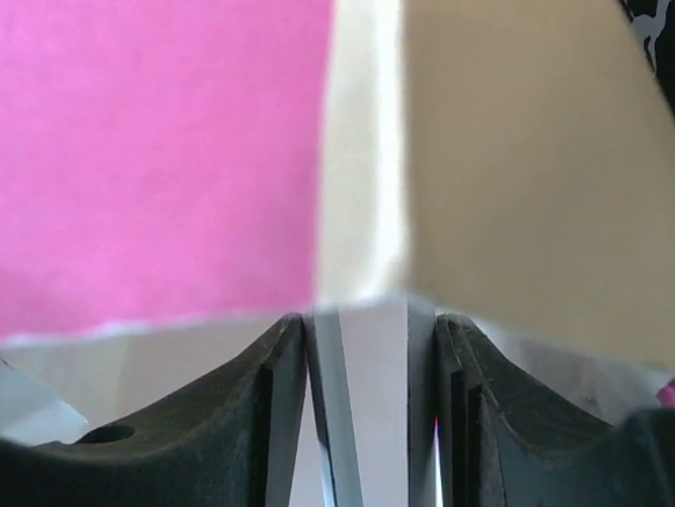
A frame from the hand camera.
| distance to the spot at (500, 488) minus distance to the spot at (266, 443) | -3.5 centimetres. |
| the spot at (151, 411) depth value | 8.9 centimetres. |
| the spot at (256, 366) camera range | 10.5 centimetres. |
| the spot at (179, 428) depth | 7.8 centimetres. |
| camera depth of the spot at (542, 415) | 7.9 centimetres. |
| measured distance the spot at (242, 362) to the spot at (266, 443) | 1.6 centimetres. |
